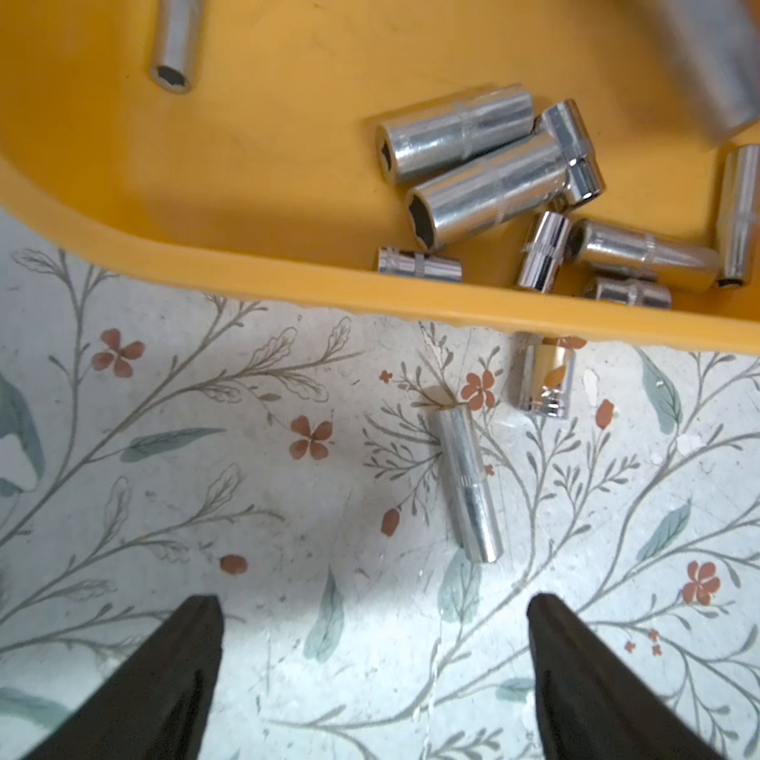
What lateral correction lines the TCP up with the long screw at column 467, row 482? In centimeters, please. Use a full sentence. Measured sideways from the fingers, the position of the long screw at column 467, row 482 is 2.5 centimeters right.
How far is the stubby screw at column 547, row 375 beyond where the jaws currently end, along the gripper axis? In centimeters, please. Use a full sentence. The forward offset of the stubby screw at column 547, row 375 from the gripper's fingertips along the gripper's axis is 6.5 centimeters.
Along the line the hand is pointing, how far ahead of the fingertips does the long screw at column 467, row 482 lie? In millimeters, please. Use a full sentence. Ignoring sideways offset, the long screw at column 467, row 482 is ahead of the fingertips along the gripper's pointing direction by 44 millimeters.
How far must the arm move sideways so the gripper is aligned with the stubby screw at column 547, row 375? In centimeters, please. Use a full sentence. Relative to the jaws, the side-to-side position of the stubby screw at column 547, row 375 is 5.4 centimeters right.
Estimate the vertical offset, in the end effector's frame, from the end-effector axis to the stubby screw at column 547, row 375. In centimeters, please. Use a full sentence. For the arm to point straight at the stubby screw at column 547, row 375, its up/down shift in the gripper frame is 2.4 centimeters up.
